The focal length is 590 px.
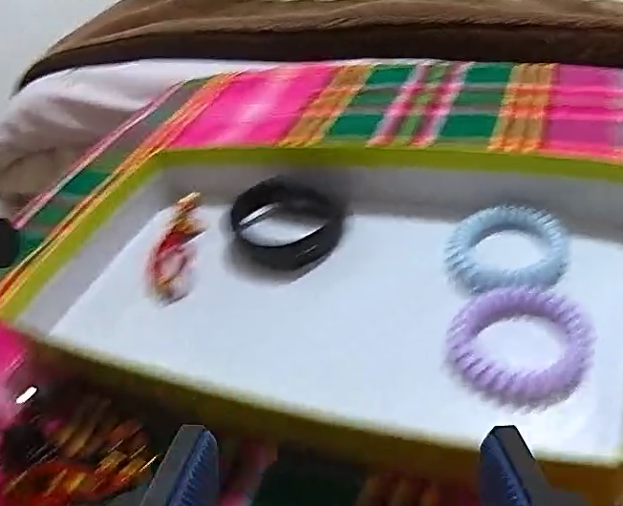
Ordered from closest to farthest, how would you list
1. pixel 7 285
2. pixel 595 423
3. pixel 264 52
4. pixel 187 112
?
pixel 595 423 → pixel 7 285 → pixel 187 112 → pixel 264 52

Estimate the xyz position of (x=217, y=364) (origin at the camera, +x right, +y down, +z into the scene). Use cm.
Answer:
(-4.0, 4.6, 24.3)

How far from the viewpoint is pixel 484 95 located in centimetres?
37.1

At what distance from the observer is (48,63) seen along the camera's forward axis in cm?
81.1

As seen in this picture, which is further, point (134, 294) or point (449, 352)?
point (134, 294)

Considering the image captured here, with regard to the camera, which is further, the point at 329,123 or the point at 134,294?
the point at 329,123

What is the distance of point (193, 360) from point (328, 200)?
0.337ft

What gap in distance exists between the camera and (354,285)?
0.258 metres

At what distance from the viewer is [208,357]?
24.7cm

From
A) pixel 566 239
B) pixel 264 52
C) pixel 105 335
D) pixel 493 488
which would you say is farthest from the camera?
pixel 264 52

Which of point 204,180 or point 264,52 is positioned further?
point 264,52

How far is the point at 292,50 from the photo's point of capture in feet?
2.030

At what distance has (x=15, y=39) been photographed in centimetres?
146.4

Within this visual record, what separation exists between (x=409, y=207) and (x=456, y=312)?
77mm

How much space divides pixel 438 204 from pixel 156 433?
0.169m

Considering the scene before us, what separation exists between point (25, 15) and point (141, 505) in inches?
69.97

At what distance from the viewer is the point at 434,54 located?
540 millimetres

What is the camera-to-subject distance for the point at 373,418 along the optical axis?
0.665 feet

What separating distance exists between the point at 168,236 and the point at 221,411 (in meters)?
0.144

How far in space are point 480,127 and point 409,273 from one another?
13.6 cm

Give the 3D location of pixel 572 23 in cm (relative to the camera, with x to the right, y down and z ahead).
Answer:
(23.7, -21.7, 47.7)

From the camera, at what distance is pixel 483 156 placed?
0.263 meters

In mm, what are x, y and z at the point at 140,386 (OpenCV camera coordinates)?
(-67, 51, 218)
